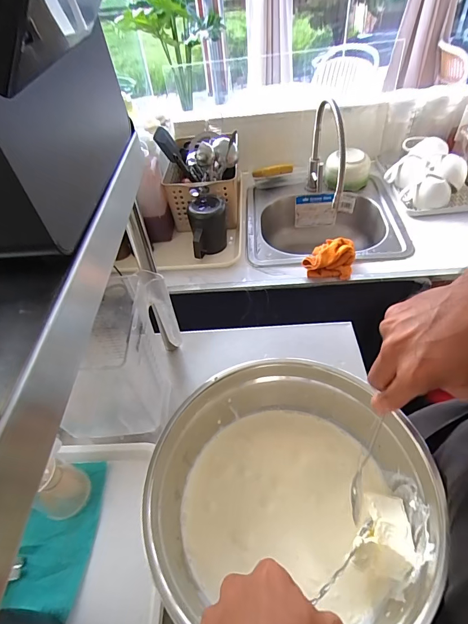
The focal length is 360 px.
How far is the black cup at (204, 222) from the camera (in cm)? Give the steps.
Edges: (203, 193), (214, 254)
Real size ≈ 14.7 cm
Size in pixels = √((214 - 203)² + (254 - 193)²) = 62 px
Depth = focal length · real size / size in pixels = 360 · 14.7 / 62 = 85.4 cm
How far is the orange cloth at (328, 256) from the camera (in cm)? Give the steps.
Edges: (303, 259), (354, 259)
Real size ≈ 11.3 cm
Size in pixels = 354 - 303 = 51 px
Depth = focal length · real size / size in pixels = 360 · 11.3 / 51 = 79.8 cm
